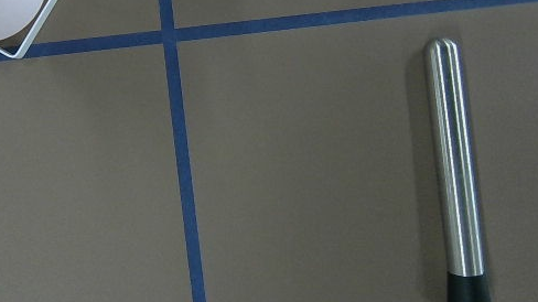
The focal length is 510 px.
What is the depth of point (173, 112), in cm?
38.6
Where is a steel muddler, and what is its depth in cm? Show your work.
Location: (458, 180)
Opposite edges: (439, 183), (477, 180)
Size in the image = √((477 - 439)² + (183 - 180)²) = 38 px
Physical size ≈ 2.7 cm
Distance from the camera = focal length · physical size / size in the image = 510 · 2.7 / 38 = 36.2 cm
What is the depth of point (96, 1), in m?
0.38
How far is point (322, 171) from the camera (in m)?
0.39
